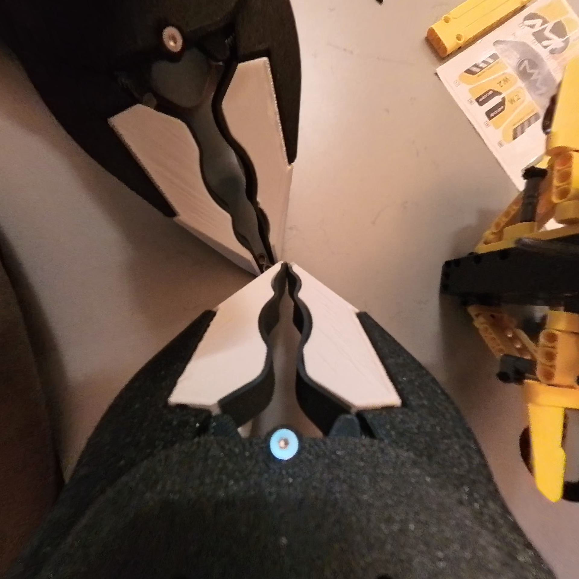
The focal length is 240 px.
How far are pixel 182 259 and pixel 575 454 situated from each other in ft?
0.726

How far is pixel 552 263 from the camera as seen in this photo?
0.109 meters

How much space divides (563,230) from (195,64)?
0.179 m

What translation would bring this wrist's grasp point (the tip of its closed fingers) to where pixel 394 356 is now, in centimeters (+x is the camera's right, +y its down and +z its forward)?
(3.3, 3.6, -7.6)

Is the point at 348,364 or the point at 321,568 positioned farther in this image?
the point at 348,364

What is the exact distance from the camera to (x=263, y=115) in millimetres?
105

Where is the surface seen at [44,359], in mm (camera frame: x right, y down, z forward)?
(-156, 45, 155)

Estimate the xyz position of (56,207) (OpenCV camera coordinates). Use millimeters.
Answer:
(-153, -54, 160)

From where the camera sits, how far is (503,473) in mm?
174

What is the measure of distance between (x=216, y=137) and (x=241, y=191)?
4.2cm

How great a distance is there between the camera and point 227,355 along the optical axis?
7.7 cm

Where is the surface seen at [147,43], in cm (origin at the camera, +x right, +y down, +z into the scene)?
(-4.6, -8.0, 7.9)

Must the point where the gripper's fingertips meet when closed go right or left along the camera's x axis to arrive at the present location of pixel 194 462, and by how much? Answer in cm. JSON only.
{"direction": "left", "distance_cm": 1.9}

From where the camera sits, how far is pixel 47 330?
156 millimetres

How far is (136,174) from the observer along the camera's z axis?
99 mm

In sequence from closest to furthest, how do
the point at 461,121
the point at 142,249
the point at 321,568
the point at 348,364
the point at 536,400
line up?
the point at 321,568, the point at 348,364, the point at 536,400, the point at 142,249, the point at 461,121

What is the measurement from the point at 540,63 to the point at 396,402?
29.6 centimetres

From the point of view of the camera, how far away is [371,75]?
0.181 m

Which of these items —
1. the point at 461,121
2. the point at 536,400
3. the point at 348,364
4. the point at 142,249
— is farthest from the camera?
the point at 461,121

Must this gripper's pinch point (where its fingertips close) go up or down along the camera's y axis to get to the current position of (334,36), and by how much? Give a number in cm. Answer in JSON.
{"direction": "up", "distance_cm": 17.3}

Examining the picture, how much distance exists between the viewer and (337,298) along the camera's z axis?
10.4 cm

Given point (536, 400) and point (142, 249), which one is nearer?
point (536, 400)

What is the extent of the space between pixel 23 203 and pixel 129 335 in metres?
0.109

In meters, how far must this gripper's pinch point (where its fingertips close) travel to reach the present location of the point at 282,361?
0.066

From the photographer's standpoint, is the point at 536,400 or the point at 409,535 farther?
the point at 536,400

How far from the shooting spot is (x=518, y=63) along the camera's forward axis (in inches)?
7.44

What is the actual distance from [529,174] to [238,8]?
0.532ft
